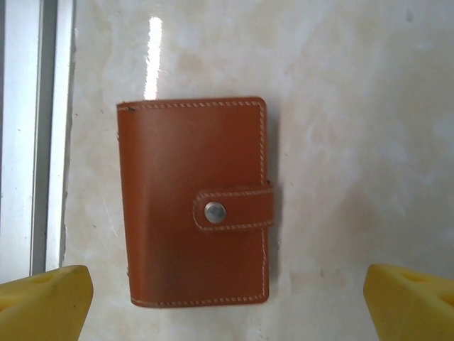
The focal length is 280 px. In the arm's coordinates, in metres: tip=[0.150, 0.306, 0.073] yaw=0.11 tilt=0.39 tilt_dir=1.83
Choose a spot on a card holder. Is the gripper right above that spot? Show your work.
Card holder: at (195, 202)
Going straight down, the gripper lands at: (233, 241)
Error right in the picture ~ -0.017 m
Error up in the picture ~ 0.019 m
Picture right, in the arm's axes = (cos(yaw), sin(yaw)) = (cos(0.11), sin(0.11)) = (0.994, 0.110)
Picture up, in the arm's axes = (-sin(yaw), cos(yaw)) = (-0.110, 0.994)
Move = error right * picture right + error up * picture up = -0.017 * (0.994, 0.110) + 0.019 * (-0.110, 0.994) = (-0.019, 0.017) m
Target = tip + move = (0.150, 0.306) + (-0.019, 0.017) = (0.131, 0.323) m
Length of the move = sqrt((-0.019)**2 + 0.017**2) = 0.025 m
Lined up (within 0.02 m)? 0.025 >= 0.02, so no
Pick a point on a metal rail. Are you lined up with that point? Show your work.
Metal rail: at (42, 142)
Going straight down, the gripper lands at: (233, 241)
Error right in the picture ~ -0.108 m
Error up in the picture ~ 0.048 m
Picture right, in the arm's axes = (cos(yaw), sin(yaw)) = (cos(0.11), sin(0.11)) = (0.994, 0.110)
Picture up, in the arm's axes = (-sin(yaw), cos(yaw)) = (-0.110, 0.994)
Move = error right * picture right + error up * picture up = -0.108 * (0.994, 0.110) + 0.048 * (-0.110, 0.994) = (-0.113, 0.036) m
Target = tip + move = (0.150, 0.306) + (-0.113, 0.036) = (0.037, 0.342) m
Length of the move = sqrt((-0.113)**2 + 0.036**2) = 0.119 m
Lined up (within 0.02 m)? 0.119 >= 0.02, so no
